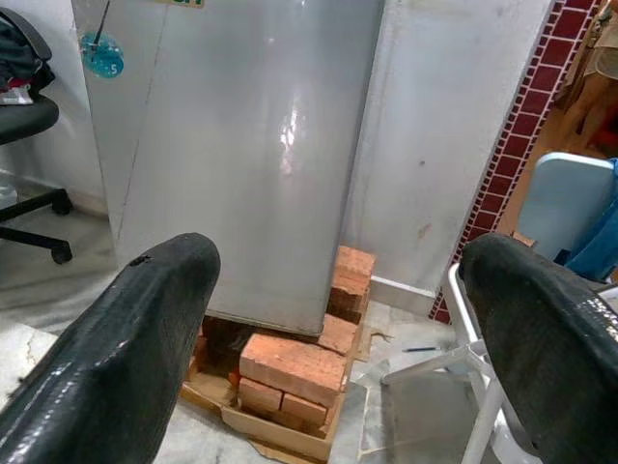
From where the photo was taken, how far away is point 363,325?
3.794ft

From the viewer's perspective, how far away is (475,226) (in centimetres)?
102.3

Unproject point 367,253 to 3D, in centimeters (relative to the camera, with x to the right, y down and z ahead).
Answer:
(16.8, 7.5, 112.6)

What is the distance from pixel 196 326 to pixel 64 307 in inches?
48.01

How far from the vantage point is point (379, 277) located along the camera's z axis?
1.219m

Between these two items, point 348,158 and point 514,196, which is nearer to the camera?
point 348,158

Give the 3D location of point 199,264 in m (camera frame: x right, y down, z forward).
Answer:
(-0.025, 0.008, 0.090)

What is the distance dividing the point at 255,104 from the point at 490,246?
54.4 cm

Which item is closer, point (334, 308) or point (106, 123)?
point (106, 123)

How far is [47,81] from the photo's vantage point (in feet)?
3.699

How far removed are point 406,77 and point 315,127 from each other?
1.444 ft

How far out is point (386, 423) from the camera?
910 millimetres

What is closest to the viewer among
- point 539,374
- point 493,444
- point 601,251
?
point 539,374

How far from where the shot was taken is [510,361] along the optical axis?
0.080m

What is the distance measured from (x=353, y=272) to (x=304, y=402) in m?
0.366

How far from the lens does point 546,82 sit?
0.828 meters

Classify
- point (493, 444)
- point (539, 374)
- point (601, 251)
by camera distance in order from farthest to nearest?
point (601, 251)
point (493, 444)
point (539, 374)

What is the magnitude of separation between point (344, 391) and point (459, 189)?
579mm

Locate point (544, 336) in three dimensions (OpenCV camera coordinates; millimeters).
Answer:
(42, 19, 69)

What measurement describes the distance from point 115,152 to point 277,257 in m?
0.340

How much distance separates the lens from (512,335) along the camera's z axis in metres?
0.079

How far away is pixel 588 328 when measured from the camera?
0.203 feet

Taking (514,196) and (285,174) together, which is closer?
(285,174)
